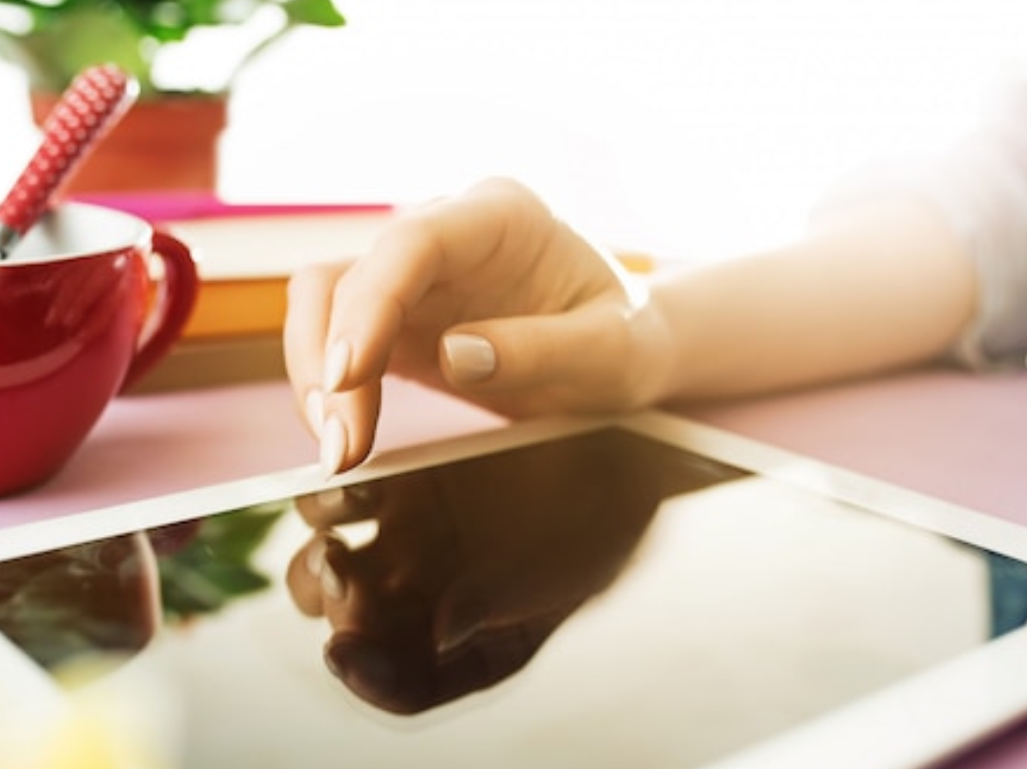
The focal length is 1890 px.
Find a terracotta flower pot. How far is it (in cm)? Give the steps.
Pixel: (153, 146)
Edge pixels: (40, 125), (218, 139)
Apparent size = √((218 - 40)² + (139 - 125)²) = 179 px
Physical size ≈ 8.5 cm
Distance from the camera = focal length · physical size / apparent size = 1890 · 8.5 / 179 = 89.7 cm
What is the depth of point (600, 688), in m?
0.483
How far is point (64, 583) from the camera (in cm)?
52.5
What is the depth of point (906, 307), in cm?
79.2
